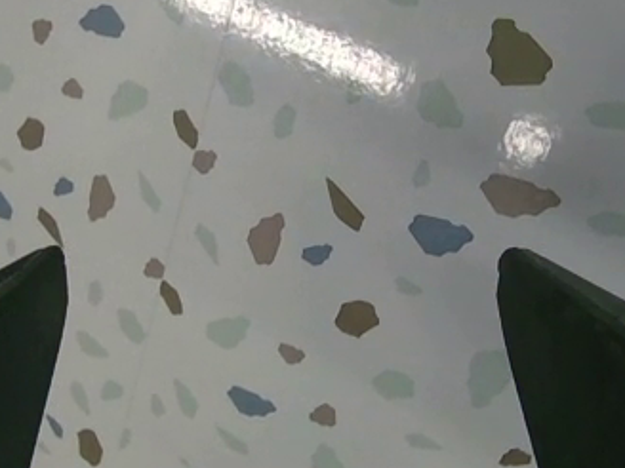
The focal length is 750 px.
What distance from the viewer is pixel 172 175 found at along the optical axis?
260 millimetres

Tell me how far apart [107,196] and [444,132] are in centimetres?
13.3

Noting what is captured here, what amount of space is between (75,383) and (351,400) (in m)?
0.132

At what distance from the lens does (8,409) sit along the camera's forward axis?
119mm

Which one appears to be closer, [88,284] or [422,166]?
[422,166]

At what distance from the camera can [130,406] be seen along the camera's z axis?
1.018ft

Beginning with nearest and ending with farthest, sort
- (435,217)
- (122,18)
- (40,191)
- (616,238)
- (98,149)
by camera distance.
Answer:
1. (616,238)
2. (435,217)
3. (122,18)
4. (98,149)
5. (40,191)

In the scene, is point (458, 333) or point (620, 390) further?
point (458, 333)

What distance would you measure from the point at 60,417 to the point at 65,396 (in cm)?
1.4

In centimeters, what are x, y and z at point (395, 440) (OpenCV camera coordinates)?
(2.7, 6.8, 25.5)

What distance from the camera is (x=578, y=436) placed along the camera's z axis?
0.372ft

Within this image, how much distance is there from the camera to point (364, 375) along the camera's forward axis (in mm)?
252

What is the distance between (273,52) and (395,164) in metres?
0.051

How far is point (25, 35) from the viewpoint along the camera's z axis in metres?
0.270

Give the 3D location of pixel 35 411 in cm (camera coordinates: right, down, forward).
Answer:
(-4.8, 3.1, 13.1)

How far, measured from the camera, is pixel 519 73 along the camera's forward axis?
0.643ft

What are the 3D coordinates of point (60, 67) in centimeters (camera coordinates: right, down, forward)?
(-9.3, -6.1, 26.8)

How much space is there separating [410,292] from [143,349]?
11.8 centimetres

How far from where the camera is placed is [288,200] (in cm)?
24.2

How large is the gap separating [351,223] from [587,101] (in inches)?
3.10

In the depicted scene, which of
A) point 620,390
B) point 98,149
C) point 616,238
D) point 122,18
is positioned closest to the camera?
point 620,390

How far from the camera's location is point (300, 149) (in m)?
0.234

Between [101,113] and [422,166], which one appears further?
[101,113]
